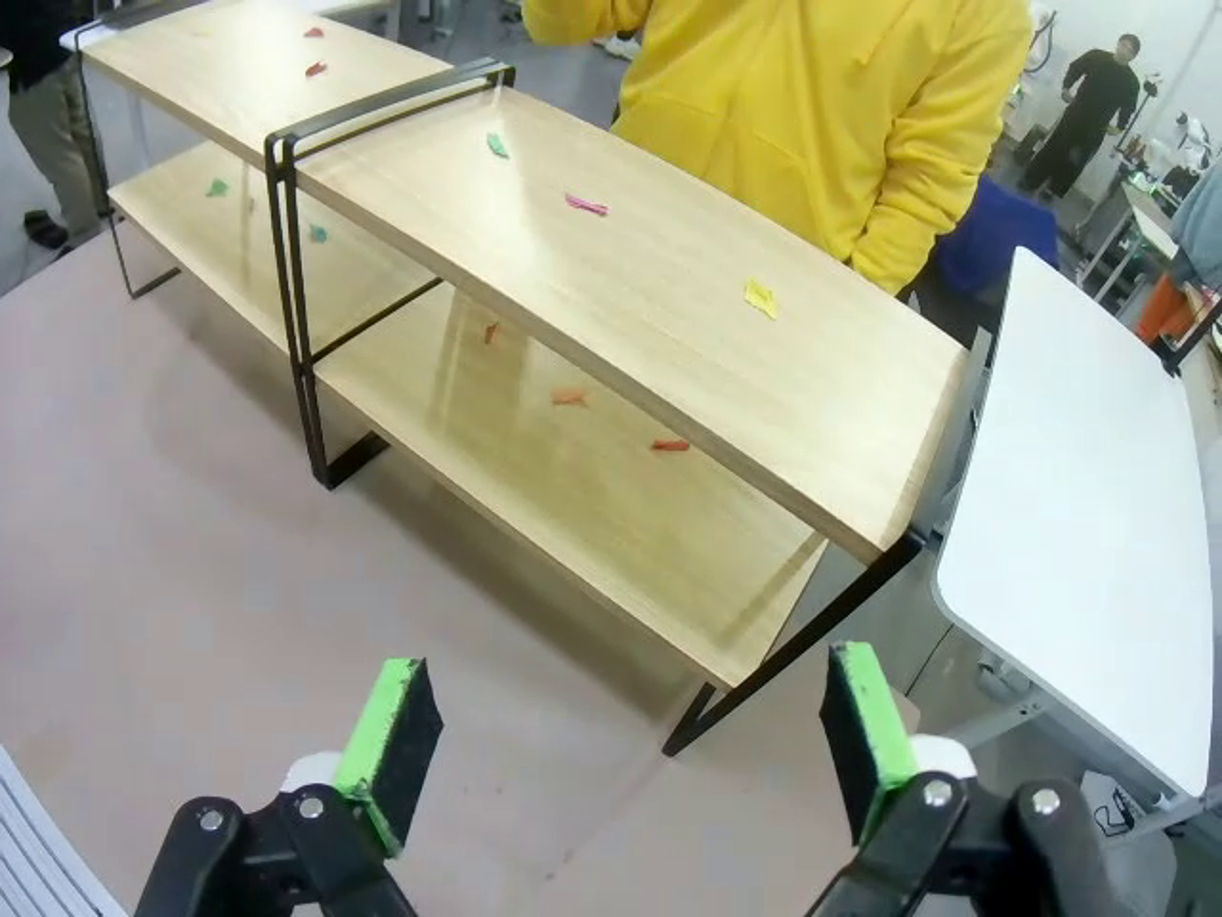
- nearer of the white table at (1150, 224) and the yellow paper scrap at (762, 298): the yellow paper scrap
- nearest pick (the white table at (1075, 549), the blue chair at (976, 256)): the white table
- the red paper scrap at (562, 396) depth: 54.5 cm
